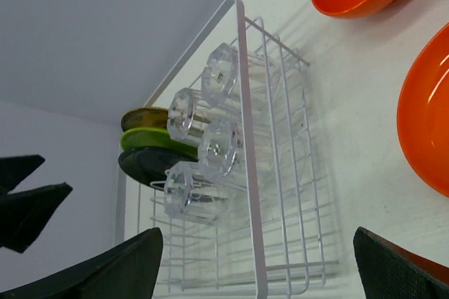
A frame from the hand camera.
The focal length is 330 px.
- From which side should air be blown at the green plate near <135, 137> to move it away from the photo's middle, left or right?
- Right
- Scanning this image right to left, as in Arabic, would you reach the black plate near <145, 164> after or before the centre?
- After
